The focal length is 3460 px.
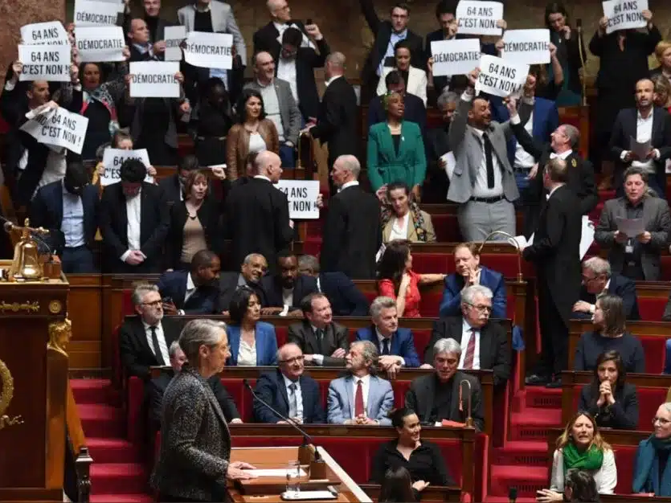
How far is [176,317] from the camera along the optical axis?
17721mm

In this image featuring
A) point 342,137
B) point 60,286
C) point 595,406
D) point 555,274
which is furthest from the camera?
point 342,137

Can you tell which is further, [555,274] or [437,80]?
[437,80]

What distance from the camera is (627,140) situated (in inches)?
843

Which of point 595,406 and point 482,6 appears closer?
point 595,406

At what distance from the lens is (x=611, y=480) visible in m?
15.3

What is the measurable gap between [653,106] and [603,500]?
27.1 ft

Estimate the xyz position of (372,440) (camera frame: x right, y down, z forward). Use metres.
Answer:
(0.16, 0.84, 15.42)

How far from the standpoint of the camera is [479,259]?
19426mm

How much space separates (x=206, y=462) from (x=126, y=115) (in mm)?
12840

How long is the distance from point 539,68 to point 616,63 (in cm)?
60

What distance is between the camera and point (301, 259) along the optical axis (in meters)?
18.4

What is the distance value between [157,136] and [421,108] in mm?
1765

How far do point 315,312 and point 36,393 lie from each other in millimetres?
7934

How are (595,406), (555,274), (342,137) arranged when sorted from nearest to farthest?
(595,406) < (555,274) < (342,137)

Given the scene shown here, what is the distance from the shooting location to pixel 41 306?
9.30 meters

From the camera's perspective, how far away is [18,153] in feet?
71.5

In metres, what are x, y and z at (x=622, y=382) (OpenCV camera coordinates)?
(1.36, 0.62, 16.37)

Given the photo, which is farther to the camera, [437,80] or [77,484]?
[437,80]

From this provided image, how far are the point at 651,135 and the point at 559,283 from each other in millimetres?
2456

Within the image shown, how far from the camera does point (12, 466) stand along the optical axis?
30.6 ft

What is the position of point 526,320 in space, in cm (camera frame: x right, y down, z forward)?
(109, 39, 1972)

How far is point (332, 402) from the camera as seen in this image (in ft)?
53.8
